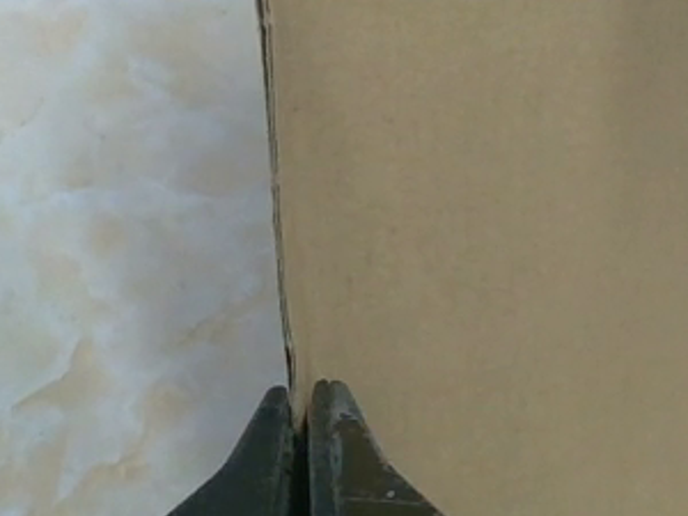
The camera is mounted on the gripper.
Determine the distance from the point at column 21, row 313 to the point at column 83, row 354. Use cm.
2.1 centimeters
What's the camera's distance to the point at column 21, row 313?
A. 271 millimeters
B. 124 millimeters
A
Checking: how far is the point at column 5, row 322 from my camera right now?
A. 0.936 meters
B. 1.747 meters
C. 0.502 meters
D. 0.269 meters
D
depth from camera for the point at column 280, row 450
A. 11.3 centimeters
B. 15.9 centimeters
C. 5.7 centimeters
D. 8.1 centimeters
A
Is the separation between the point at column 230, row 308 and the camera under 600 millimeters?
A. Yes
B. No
A
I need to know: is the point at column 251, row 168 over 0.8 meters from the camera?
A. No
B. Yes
A
